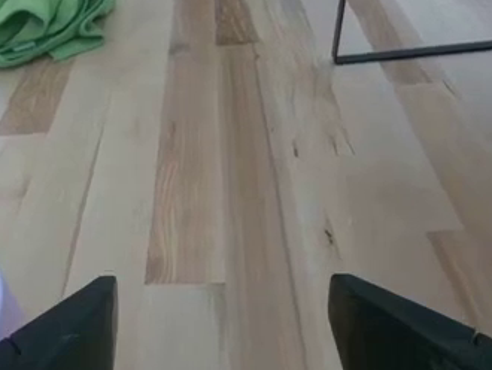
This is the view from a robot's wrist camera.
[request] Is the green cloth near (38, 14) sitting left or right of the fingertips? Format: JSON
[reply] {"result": "left"}
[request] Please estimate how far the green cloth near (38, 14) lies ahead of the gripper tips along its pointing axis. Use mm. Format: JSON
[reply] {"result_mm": 376}
